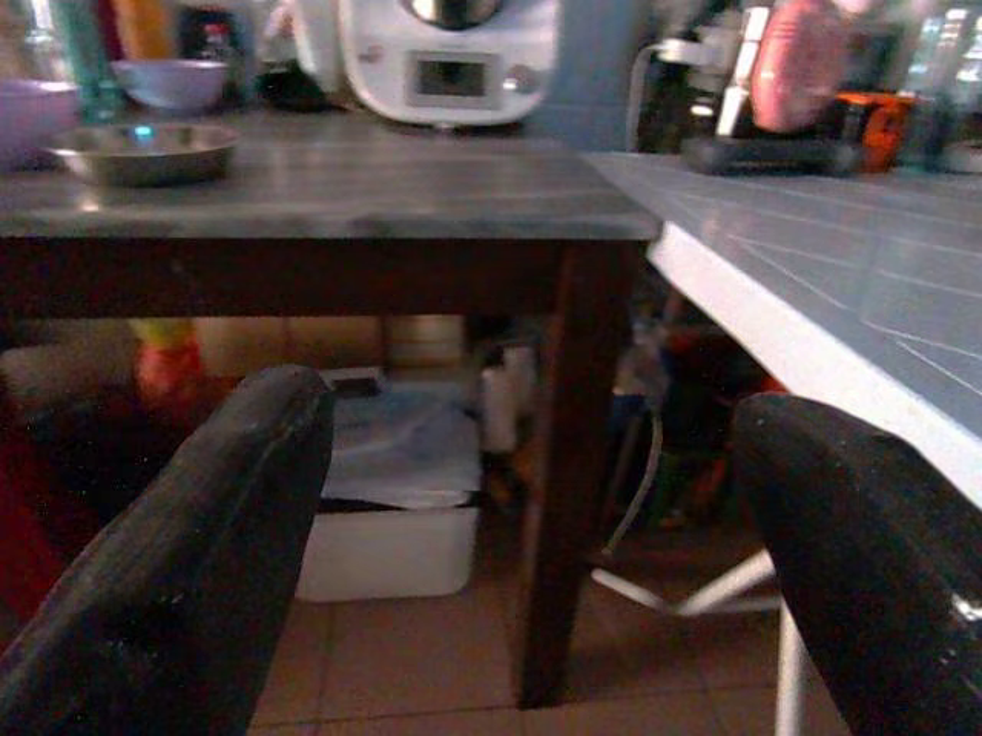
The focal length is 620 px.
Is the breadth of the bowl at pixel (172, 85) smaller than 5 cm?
No
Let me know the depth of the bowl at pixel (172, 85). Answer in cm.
81.8
